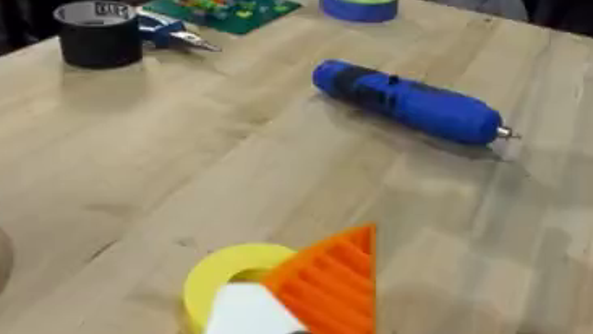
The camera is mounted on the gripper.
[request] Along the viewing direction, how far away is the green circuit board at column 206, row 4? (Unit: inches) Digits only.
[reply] 34.3
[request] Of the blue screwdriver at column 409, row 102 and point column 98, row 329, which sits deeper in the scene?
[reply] blue screwdriver at column 409, row 102
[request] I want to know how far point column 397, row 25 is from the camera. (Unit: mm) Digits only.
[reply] 872
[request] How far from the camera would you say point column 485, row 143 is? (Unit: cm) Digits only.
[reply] 55.5
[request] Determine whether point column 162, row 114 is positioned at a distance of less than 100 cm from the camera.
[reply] yes
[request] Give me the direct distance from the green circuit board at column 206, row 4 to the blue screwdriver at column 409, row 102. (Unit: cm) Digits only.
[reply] 40.9
